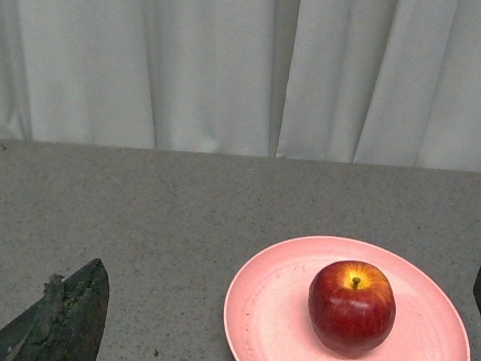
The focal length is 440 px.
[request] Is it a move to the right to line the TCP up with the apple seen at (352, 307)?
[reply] yes
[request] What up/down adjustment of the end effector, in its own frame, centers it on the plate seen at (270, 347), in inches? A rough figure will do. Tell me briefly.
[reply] Move the gripper 10 in down.
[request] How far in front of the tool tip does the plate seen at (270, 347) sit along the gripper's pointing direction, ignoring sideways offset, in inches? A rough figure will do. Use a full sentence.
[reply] The axial distance from the jaws to the plate seen at (270, 347) is 8 in.
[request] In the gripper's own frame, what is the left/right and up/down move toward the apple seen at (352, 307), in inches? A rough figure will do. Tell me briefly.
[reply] You'd move 3 in right and 8 in down.
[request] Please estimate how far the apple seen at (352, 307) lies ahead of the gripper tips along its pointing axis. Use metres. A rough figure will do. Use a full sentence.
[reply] In the gripper's forward direction, the gap from the tips to the apple seen at (352, 307) measures 0.19 m.
